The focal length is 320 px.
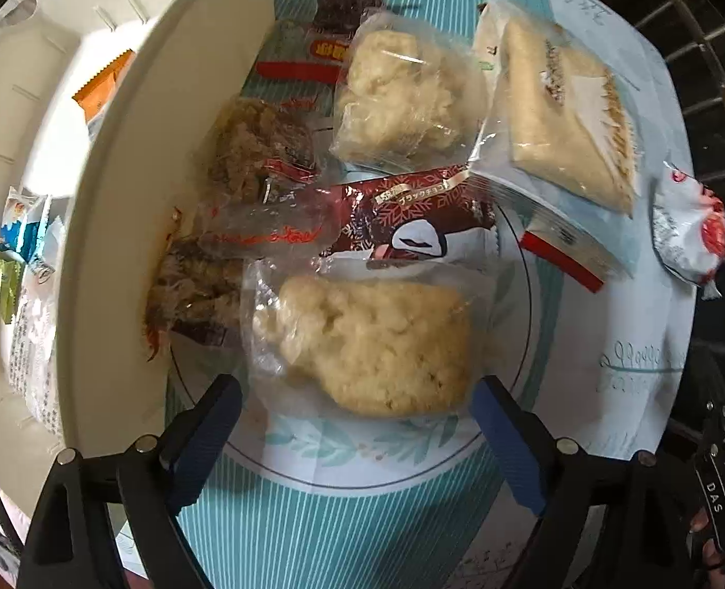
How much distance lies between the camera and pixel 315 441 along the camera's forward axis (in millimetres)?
143

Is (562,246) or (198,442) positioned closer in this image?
(198,442)

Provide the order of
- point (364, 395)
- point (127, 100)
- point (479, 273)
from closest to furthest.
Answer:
point (127, 100), point (364, 395), point (479, 273)

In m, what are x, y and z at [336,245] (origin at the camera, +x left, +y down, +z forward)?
(0.010, -0.019, 0.121)

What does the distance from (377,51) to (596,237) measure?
12.7 centimetres

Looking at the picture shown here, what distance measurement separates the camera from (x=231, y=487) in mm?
141

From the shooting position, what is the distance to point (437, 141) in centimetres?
10.9

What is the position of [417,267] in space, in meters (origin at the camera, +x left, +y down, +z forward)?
(-0.022, -0.011, 0.124)

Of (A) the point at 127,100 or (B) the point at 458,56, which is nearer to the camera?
(A) the point at 127,100

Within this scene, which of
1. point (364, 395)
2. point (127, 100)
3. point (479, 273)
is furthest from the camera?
point (479, 273)

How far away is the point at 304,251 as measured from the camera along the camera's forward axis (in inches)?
4.65

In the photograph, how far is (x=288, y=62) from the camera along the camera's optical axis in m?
0.122

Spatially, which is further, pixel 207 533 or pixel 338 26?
pixel 207 533

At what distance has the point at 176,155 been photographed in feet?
0.331

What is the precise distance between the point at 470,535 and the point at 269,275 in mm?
198

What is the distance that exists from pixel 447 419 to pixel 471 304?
61 mm

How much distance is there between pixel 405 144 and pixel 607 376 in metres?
0.184

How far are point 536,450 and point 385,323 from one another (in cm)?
6.7

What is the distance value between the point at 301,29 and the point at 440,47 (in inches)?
2.75

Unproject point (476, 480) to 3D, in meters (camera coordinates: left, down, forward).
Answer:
(-0.066, 0.106, 0.151)

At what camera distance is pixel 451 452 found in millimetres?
149

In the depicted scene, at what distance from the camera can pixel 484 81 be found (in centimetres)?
11.5

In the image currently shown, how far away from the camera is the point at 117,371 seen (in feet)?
0.311
